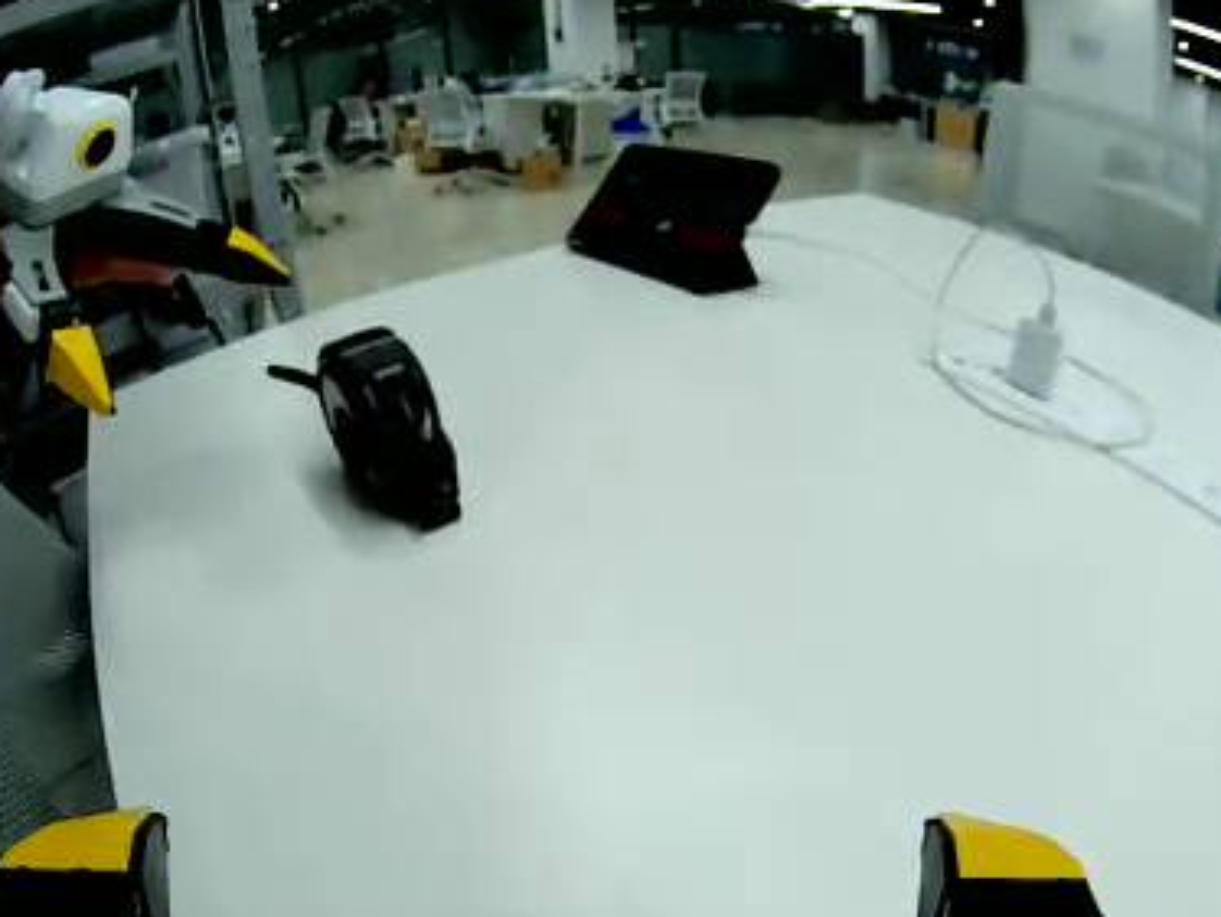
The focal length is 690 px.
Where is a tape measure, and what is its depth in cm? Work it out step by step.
Location: (386, 419)
Opposite edges: (328, 344), (453, 520)
Size in pixels = sqrt((453 - 328)**2 + (520 - 344)**2) = 216 px
Real size ~ 11.2 cm
Distance = focal length * real size / size in pixels = 690 * 11.2 / 216 = 35.8 cm
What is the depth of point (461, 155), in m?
4.519
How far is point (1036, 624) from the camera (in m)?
0.250
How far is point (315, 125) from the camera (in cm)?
468.5
